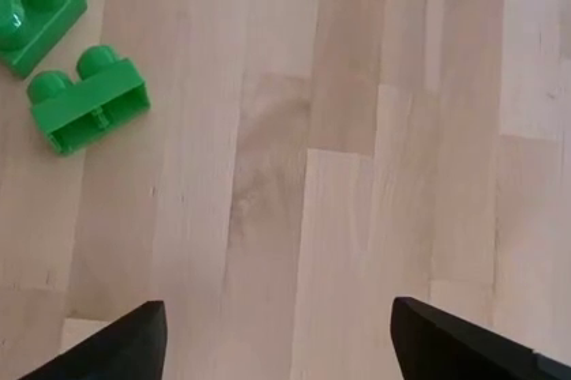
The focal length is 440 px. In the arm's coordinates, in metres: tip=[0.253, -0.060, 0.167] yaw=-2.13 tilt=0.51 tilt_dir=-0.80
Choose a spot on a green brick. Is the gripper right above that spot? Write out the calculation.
Green brick: pixel (81, 109)
Going straight down, the gripper lands at: (210, 313)
Offset right in the image ≈ -0.076 m
Offset up in the image ≈ 0.110 m
Image right, in the arm's axes = (cos(yaw), sin(yaw)) = (cos(-2.13), sin(-2.13)) = (-0.531, -0.848)
Image up, in the arm's axes = (-sin(yaw), cos(yaw)) = (0.848, -0.531)
Move = offset right × image right + offset up × image up = -0.076 × (-0.531, -0.848) + 0.110 × (0.848, -0.531) = (0.134, 0.006) m
Goal = tip + move = (0.253, -0.060) + (0.134, 0.006) = (0.387, -0.054) m
Length of the move = √(0.134² + 0.006²) = 0.134 m
Lined up (within 0.02 m)? 0.134 ≥ 0.02, so no
